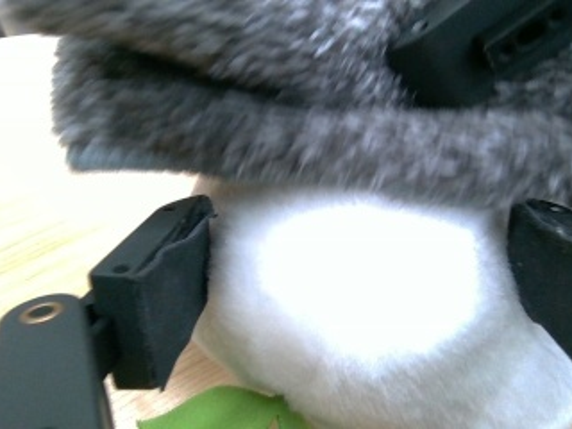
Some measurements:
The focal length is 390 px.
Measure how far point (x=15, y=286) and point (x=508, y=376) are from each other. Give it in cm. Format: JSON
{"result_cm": 18.9}
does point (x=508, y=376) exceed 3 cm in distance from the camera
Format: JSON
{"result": true}
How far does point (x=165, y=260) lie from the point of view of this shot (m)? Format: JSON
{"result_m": 0.073}
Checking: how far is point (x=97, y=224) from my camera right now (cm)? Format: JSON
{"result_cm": 20.0}
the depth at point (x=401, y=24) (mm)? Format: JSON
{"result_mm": 81}
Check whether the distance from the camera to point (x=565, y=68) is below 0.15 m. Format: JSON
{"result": true}
